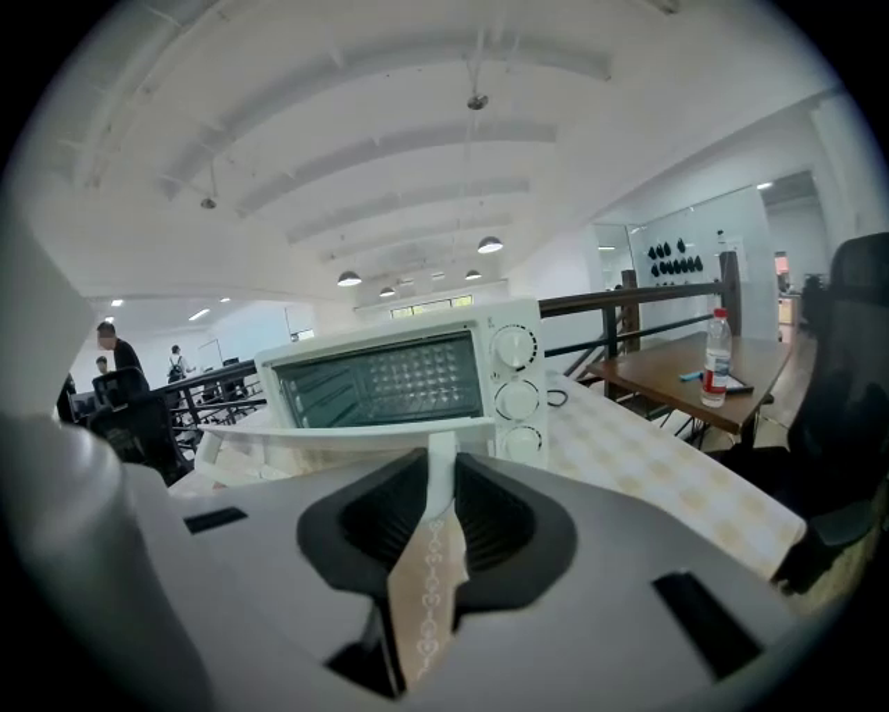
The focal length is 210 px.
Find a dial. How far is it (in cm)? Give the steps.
Pixel: (517, 399)
Edges: (496, 400), (538, 400)
Size in the image = 538 - 496 = 42 px
Physical size ≈ 5.0 cm
Depth = focal length * physical size / size in the image = 210 * 5.0 / 42 = 25.0 cm
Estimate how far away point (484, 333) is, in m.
0.230
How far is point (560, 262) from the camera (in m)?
3.838
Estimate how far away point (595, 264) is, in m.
3.127
